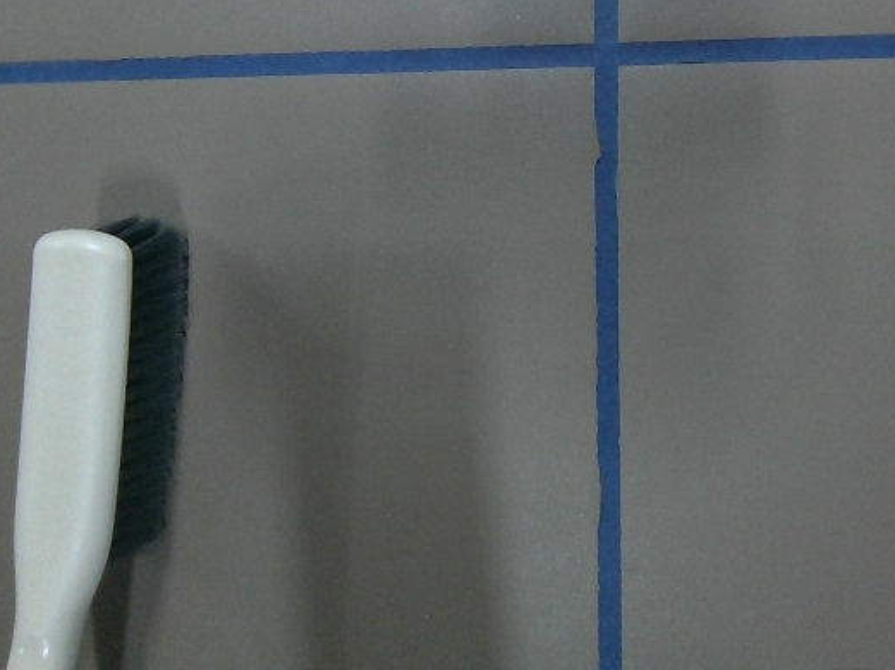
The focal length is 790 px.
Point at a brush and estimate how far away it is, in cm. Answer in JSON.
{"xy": [109, 287], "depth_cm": 30.9}
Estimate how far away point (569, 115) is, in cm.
34.8
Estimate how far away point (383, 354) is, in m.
0.35
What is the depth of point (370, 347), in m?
0.36
